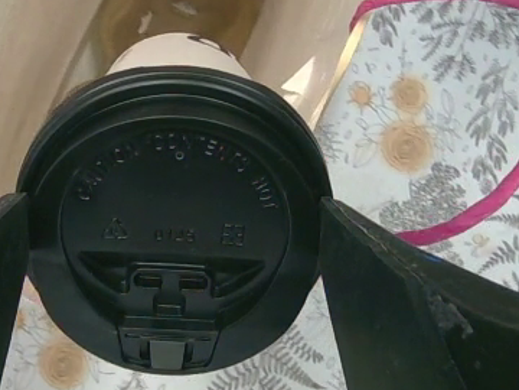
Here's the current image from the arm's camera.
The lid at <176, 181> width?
about 2.9 in
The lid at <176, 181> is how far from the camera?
about 5.6 in
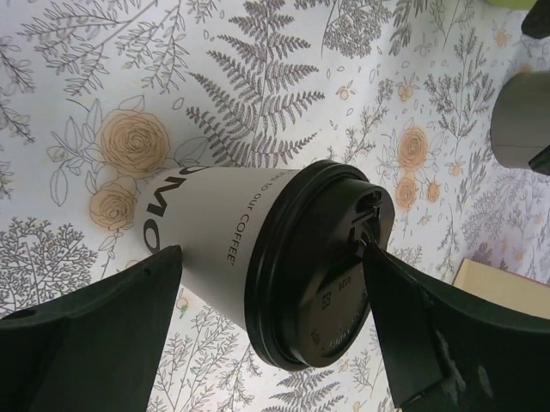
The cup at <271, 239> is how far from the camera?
about 4.7 in
